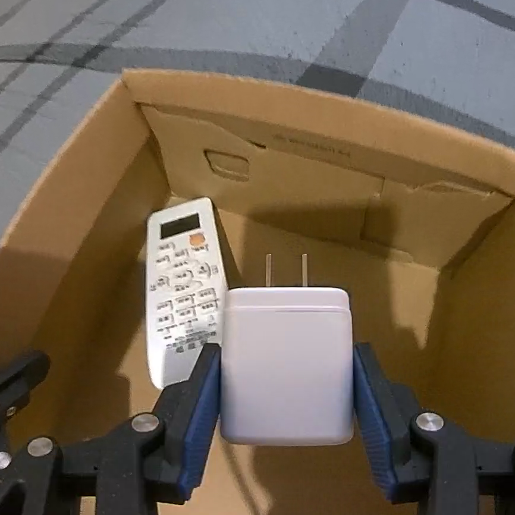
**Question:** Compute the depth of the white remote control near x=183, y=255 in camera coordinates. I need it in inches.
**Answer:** Estimated at 8.3 in.

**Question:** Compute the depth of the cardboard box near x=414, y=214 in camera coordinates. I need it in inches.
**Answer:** Estimated at 7.5 in.

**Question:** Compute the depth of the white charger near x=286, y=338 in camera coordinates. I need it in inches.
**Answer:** Estimated at 4.3 in.

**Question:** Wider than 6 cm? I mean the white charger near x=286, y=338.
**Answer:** No

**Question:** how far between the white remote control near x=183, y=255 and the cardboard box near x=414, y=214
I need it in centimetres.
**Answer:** roughly 13.5 cm

